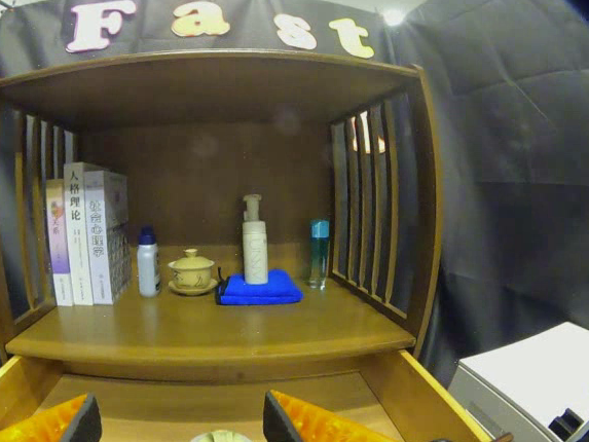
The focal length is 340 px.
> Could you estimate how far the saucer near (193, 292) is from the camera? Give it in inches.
21.4in
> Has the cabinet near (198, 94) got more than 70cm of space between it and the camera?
no
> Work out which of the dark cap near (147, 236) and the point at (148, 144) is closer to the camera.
the dark cap near (147, 236)
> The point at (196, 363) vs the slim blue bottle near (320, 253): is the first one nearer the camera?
yes
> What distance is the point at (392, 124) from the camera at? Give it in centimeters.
47.9cm
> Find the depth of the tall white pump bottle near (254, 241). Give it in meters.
0.600m
